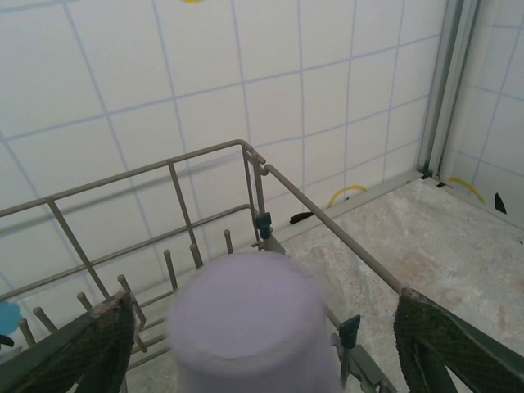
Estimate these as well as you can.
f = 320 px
What lateral offset separates the dish rack @ (x=357, y=363) from the gripper's fingertips? I need it in cm. A rough figure will do. right by 6 cm
From the fingertips, how far forward (along the gripper axis) is the dish rack @ (x=357, y=363)? I need it in cm. A rough figure will do. about 5 cm
